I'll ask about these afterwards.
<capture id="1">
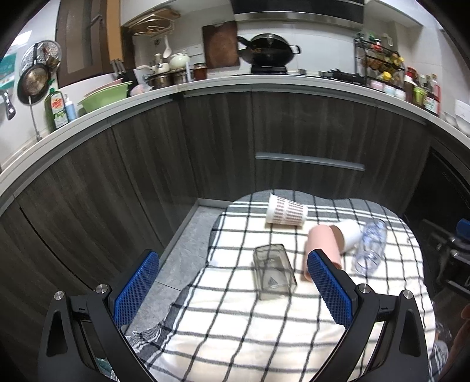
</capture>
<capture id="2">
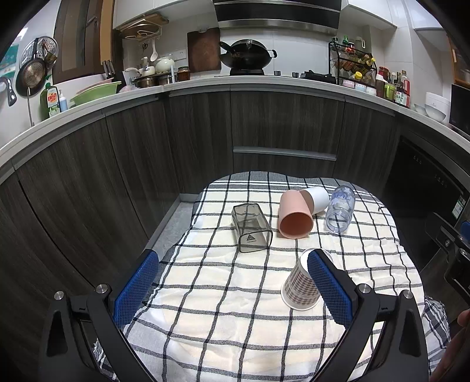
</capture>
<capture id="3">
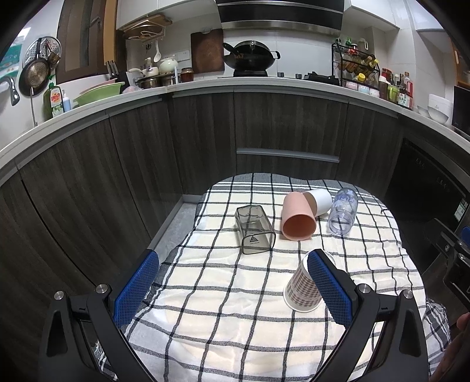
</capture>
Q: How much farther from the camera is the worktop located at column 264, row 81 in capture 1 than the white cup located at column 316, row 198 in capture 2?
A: 25 cm
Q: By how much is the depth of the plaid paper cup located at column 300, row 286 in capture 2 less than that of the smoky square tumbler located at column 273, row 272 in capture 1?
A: 10 cm
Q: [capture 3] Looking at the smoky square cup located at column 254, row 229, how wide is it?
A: 7 cm
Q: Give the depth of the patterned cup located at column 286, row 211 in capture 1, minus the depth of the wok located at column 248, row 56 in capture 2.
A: -39 cm
